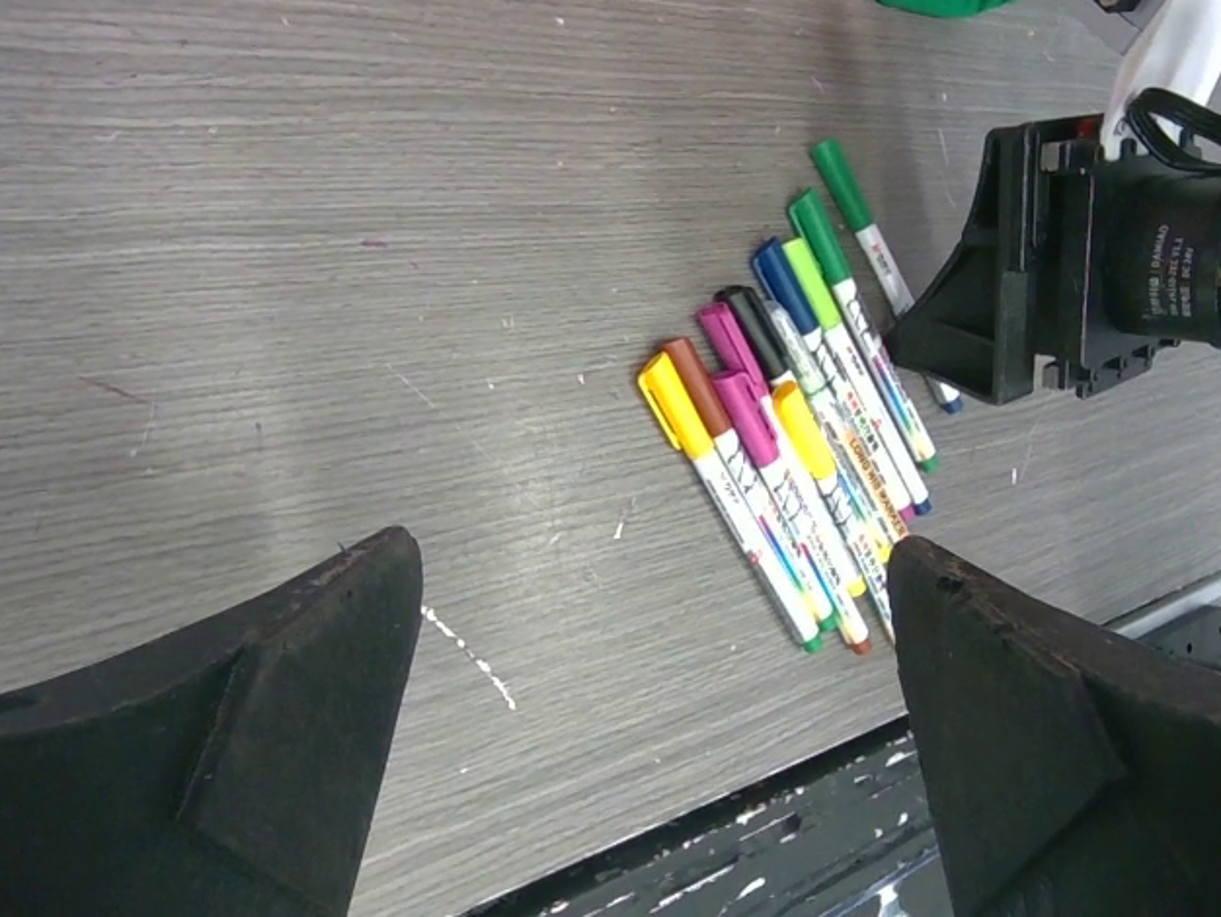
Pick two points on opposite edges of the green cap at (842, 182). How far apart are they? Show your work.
Actual span: about 4.2 cm
Edges: (821, 142), (865, 227)
Apparent span = sqrt((865 - 821)^2 + (227 - 142)^2) = 96 px
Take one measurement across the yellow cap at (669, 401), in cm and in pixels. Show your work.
Actual span: about 4.1 cm
Edges: (649, 361), (697, 457)
Apparent span = sqrt((697 - 649)^2 + (457 - 361)^2) = 107 px
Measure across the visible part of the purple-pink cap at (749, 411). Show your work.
Actual span: about 4.0 cm
Edges: (730, 372), (774, 461)
Apparent span = sqrt((774 - 730)^2 + (461 - 372)^2) = 99 px
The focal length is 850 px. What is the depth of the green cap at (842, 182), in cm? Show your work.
Distance = focal length * actual span / apparent span = 850 * 4.2 / 96 = 37.2 cm
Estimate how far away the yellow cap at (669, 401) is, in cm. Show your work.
Distance = focal length * actual span / apparent span = 850 * 4.1 / 107 = 32.6 cm
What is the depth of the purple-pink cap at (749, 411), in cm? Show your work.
Distance = focal length * actual span / apparent span = 850 * 4.0 / 99 = 34.3 cm
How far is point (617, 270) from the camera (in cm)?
31.7
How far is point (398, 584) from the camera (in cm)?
13.6
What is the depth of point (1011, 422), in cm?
43.7
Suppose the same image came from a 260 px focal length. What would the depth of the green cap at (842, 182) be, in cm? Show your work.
Distance = focal length * actual span / apparent span = 260 * 4.2 / 96 = 11.4 cm
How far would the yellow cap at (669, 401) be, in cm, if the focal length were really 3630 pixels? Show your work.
Distance = focal length * actual span / apparent span = 3630 * 4.1 / 107 = 139.1 cm
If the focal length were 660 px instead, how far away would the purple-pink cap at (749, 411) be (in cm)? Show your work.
Distance = focal length * actual span / apparent span = 660 * 4.0 / 99 = 26.7 cm
